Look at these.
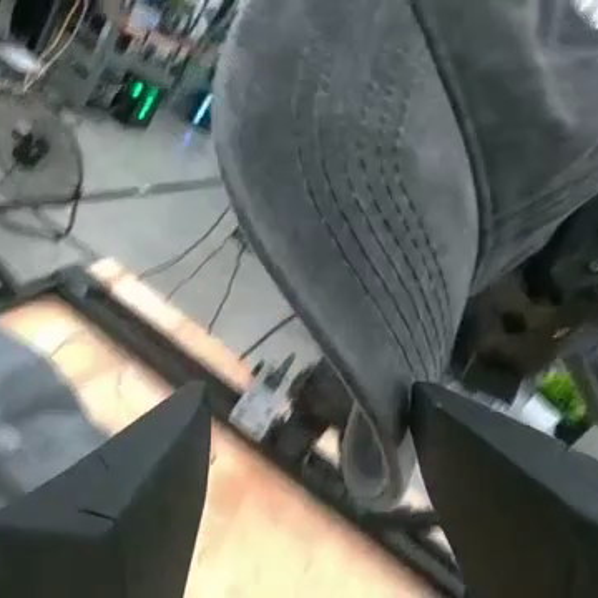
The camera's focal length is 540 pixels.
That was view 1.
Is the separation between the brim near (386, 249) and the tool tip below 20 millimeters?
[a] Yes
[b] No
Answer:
b
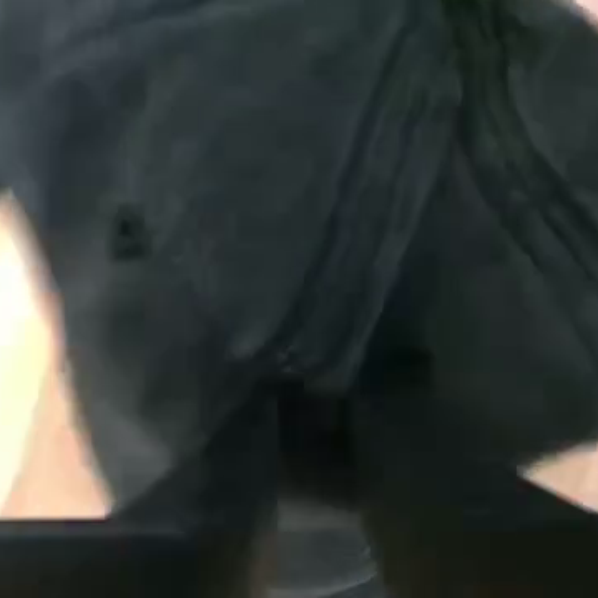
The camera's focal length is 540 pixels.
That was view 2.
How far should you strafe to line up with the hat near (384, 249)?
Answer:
right 13 millimeters
